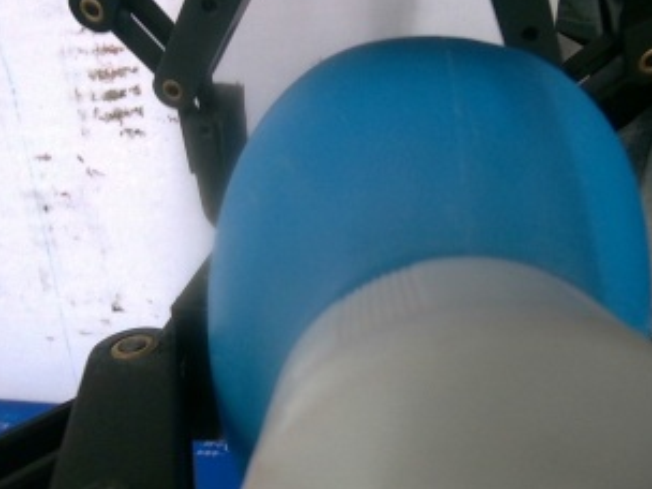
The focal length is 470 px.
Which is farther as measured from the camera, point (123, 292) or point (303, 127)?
point (123, 292)

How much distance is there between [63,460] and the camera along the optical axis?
6.7 centimetres

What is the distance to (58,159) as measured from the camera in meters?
0.284

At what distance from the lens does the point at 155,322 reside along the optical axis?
1.023ft

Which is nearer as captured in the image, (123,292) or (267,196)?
(267,196)

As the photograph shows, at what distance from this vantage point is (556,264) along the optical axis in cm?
7.7

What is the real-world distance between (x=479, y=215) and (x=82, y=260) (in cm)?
29.1

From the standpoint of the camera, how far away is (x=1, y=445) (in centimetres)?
8.3

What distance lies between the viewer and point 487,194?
0.079m

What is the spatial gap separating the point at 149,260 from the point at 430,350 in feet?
0.886

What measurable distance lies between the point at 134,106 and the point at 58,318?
156 millimetres

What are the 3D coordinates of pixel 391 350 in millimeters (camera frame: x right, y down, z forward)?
(9, 14, 61)

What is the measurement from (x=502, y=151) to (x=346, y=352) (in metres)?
0.046

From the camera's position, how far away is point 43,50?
0.869ft

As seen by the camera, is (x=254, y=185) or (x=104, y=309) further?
(x=104, y=309)

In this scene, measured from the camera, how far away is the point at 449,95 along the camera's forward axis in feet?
0.277

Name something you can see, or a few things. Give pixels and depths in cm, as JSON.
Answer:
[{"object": "blue shoulder", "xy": [447, 170], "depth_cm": 8.0}, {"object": "cap", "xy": [511, 395], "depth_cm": 5.5}]

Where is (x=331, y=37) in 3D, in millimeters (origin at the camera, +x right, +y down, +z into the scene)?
(3, -109, 246)
